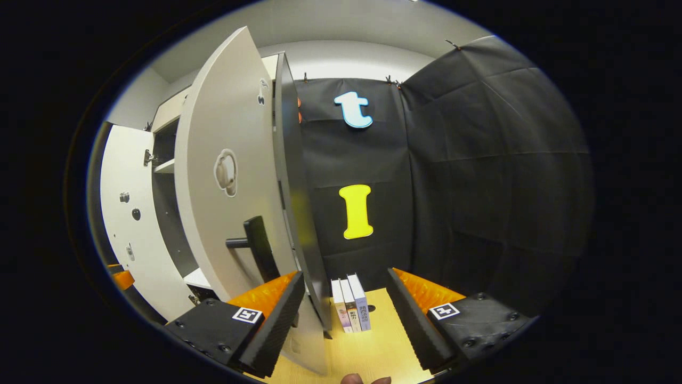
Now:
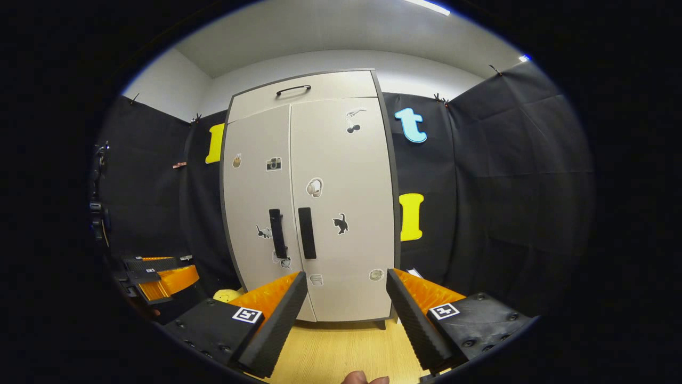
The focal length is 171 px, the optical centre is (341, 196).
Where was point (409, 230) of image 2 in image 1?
[356, 226]
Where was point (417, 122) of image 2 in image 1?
[362, 106]
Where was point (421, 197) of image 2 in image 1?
[367, 188]
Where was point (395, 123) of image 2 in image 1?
[334, 108]
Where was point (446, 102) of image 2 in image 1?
[399, 83]
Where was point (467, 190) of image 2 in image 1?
[423, 177]
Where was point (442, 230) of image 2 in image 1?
[397, 225]
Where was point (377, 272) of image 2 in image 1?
hidden
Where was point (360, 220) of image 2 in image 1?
hidden
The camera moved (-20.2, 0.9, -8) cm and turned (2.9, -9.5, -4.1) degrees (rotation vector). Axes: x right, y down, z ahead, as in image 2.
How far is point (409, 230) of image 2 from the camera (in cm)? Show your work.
Match in image 1: (356, 226)
Lens distortion: too large to triangulate
Depth ~ 101.5 cm
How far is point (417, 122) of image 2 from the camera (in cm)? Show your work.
Match in image 1: (362, 106)
Lens distortion: too large to triangulate
Depth ~ 101.6 cm
